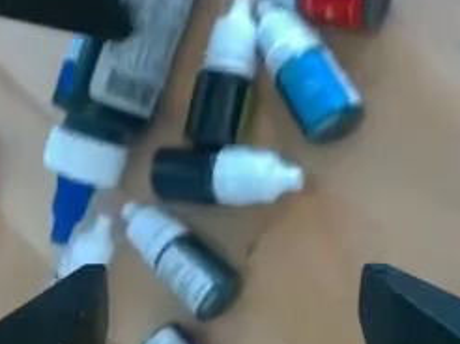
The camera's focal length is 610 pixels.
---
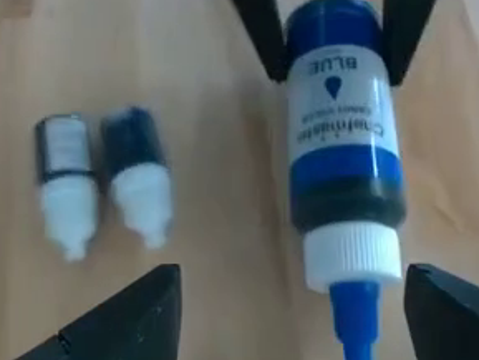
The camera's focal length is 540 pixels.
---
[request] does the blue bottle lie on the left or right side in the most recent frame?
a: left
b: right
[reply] b
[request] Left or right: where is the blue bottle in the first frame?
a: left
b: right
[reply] b
